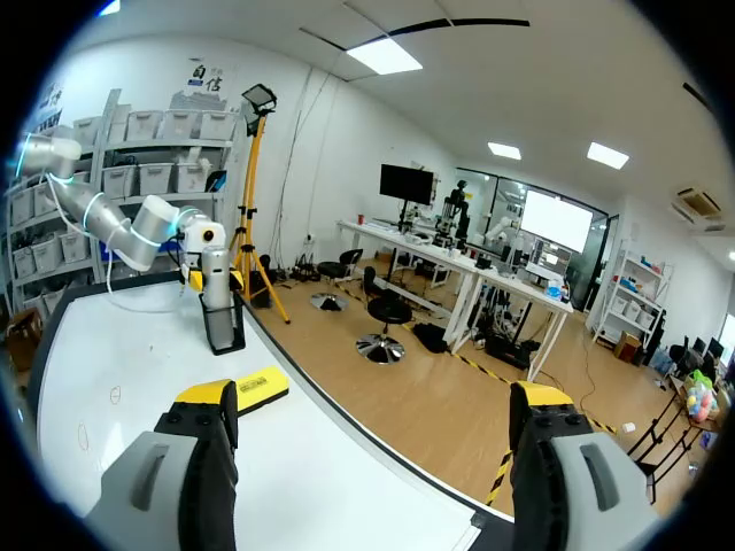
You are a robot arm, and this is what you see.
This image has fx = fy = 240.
1. Compute the depth difference, point (370, 148) minus point (548, 223). Answer in cm.
167 cm
2. Compute the depth difference, point (391, 140) minus point (293, 111). Answer in cm.
132 cm
3. Compute the depth difference, point (533, 137) minus point (236, 101). Answer in cm.
107 cm
4. If you stretched a string from point (370, 148) straight to point (360, 385), how long would it be, in cm?
319 cm
